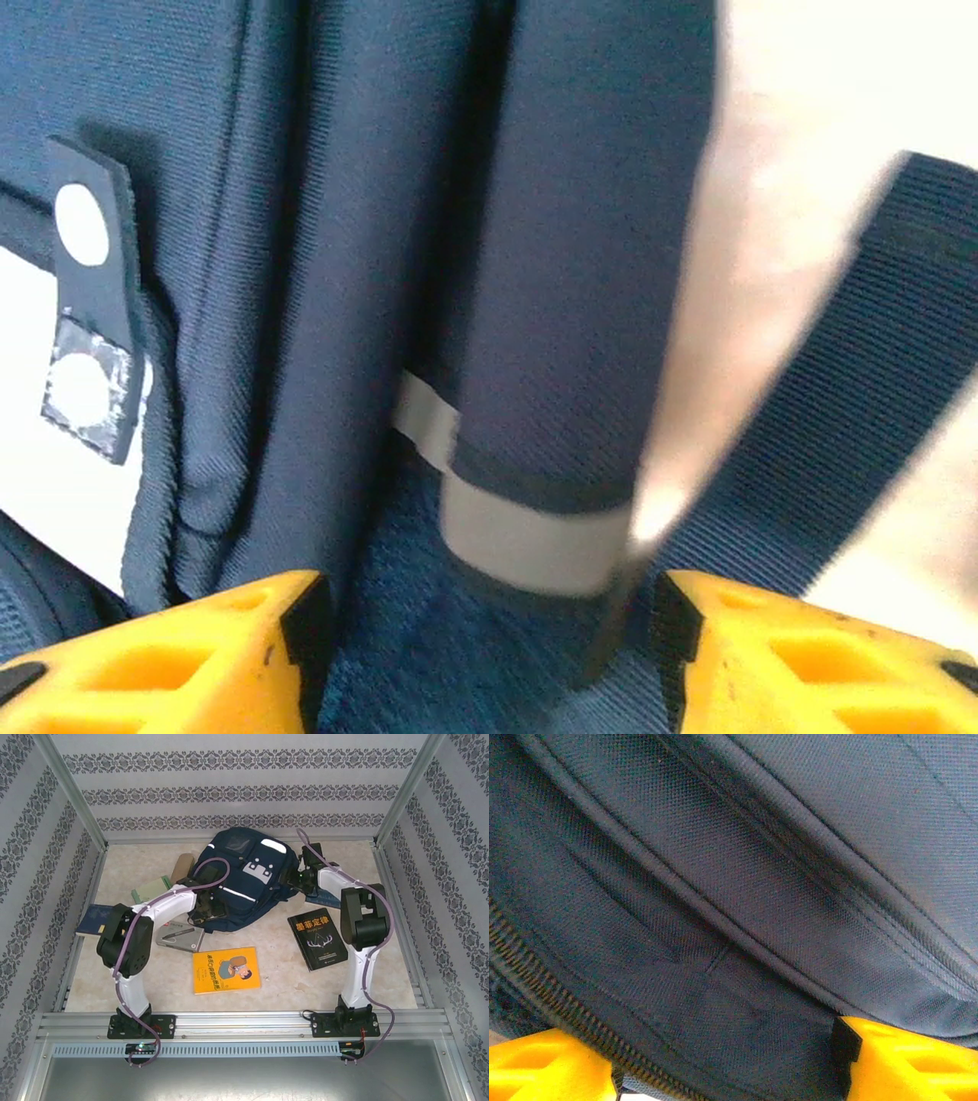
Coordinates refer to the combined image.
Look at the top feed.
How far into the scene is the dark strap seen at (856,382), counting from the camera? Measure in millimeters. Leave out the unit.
99
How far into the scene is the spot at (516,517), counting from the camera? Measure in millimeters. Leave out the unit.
82
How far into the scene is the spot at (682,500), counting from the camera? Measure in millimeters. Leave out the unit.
113
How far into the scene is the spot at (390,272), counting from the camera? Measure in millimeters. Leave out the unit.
96
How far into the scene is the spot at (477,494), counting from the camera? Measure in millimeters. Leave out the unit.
84
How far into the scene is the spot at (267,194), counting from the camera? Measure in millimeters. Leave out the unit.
103
